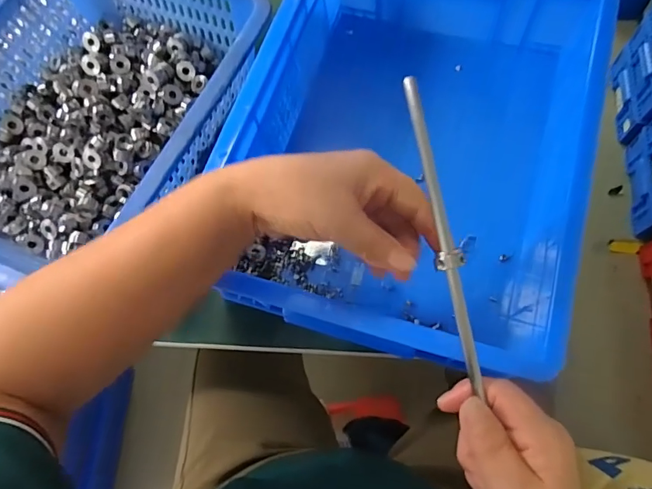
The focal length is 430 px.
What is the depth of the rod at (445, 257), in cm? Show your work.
Edge pixels: (411, 77), (476, 396)
Actual span ~ 20.7 cm
Span in the image = sqrt((476 - 411)**2 + (396 - 77)**2) = 326 px
Depth = focal length * actual span / span in the image = 430 * 20.7 / 326 = 27.3 cm
